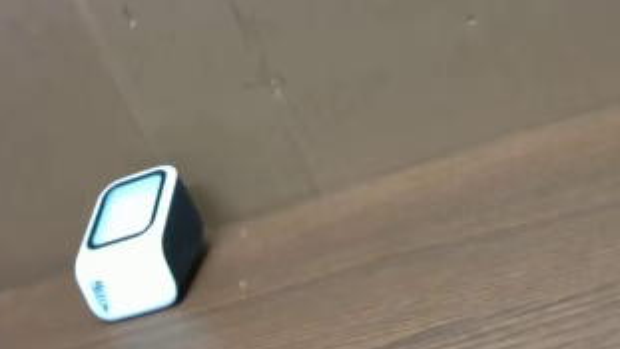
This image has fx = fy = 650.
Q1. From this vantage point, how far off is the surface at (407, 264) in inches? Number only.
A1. 19.0

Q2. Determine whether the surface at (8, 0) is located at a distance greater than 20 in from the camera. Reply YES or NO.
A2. YES

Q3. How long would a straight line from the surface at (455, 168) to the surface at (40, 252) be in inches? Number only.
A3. 19.5

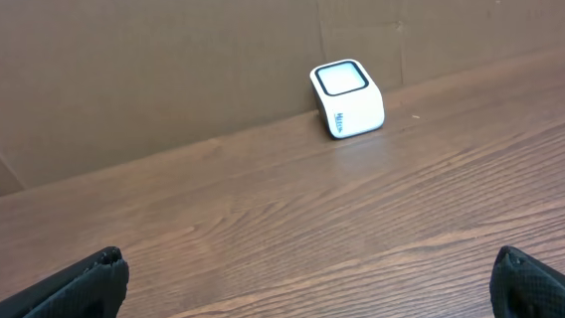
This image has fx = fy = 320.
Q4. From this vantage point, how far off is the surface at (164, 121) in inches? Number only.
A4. 24.9

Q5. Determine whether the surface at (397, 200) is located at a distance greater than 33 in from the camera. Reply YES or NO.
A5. NO

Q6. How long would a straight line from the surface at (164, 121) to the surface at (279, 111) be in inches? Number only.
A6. 8.8

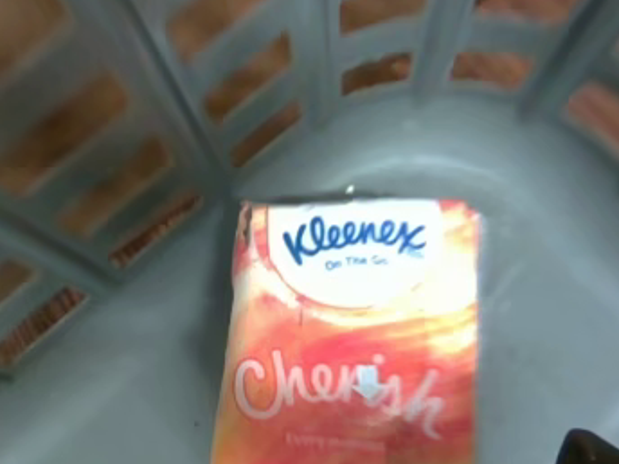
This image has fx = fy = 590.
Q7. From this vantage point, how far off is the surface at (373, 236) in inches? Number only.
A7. 5.0

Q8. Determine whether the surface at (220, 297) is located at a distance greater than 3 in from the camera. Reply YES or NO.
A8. YES

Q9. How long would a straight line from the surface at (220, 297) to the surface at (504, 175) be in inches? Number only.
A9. 3.0

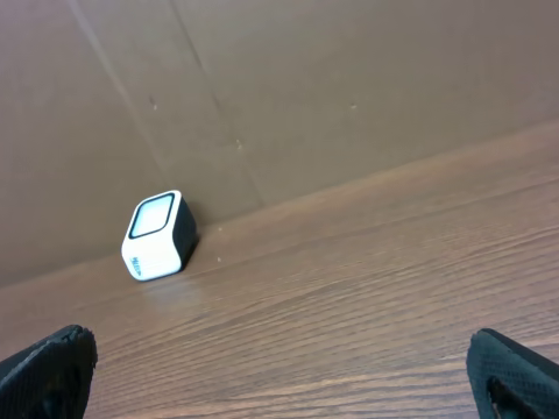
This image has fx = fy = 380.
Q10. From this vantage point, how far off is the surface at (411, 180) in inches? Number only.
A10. 21.5

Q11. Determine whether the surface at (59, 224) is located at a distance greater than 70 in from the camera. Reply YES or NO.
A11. NO

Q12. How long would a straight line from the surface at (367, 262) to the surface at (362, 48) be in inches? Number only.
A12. 12.1

